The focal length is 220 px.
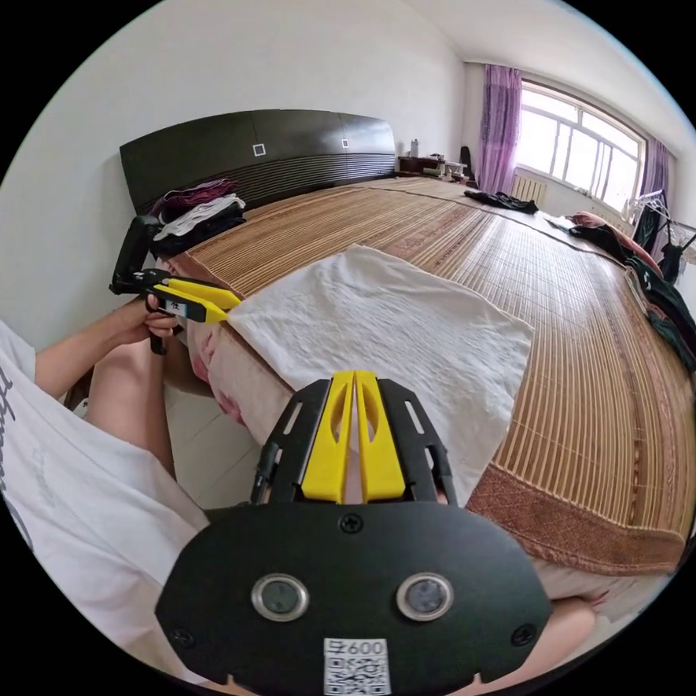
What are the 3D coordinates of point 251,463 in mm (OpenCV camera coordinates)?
(-431, 512, 855)

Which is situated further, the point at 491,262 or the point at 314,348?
the point at 491,262

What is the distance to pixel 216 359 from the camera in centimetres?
38.6

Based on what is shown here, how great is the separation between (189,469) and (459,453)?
3.910 feet

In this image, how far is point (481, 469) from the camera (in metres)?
0.187

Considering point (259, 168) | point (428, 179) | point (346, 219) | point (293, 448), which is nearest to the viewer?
point (293, 448)

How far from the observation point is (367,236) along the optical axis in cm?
64.1

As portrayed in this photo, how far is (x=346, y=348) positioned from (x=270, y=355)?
0.373 ft

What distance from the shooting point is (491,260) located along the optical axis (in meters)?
0.526

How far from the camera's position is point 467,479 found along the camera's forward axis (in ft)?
0.602

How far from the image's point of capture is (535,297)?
412 millimetres

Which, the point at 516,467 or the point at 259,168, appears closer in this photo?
the point at 516,467

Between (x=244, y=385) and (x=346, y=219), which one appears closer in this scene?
(x=244, y=385)

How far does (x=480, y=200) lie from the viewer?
1.098 meters

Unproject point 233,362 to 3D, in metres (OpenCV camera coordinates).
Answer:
(-0.201, 0.026, 0.360)

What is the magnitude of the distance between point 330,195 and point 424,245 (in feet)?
2.733

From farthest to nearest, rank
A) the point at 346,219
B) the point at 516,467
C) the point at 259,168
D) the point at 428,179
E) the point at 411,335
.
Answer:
the point at 428,179
the point at 259,168
the point at 346,219
the point at 411,335
the point at 516,467

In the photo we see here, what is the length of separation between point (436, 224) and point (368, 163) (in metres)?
1.811

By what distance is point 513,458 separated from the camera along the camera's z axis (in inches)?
7.92

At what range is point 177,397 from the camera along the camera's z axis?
3.575 ft

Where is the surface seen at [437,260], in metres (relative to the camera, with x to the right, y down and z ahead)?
(0.230, -0.224, 0.517)

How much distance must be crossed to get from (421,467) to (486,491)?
8.28 inches

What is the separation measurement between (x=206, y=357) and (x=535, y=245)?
115.2 centimetres
